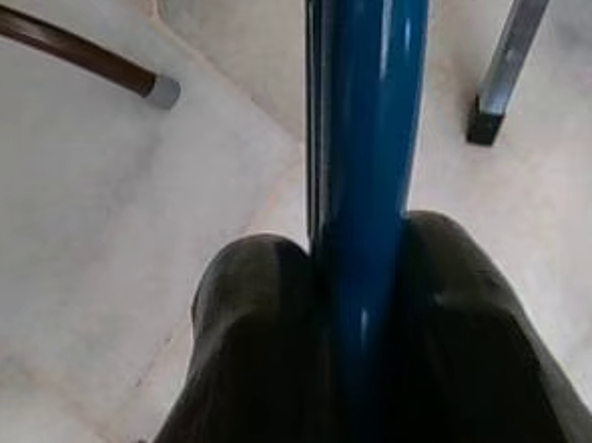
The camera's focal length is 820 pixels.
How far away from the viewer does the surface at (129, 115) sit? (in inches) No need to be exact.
It's roughly 25 inches from the lens.
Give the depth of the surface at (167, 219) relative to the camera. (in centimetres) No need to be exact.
Close to 64 centimetres.
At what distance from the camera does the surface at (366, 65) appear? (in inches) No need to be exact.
Depth: 3 inches.
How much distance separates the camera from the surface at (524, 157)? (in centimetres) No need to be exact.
It's about 66 centimetres away.
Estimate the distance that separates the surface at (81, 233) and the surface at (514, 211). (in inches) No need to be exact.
Around 14 inches, point to point.
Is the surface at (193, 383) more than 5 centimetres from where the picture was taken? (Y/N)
Y
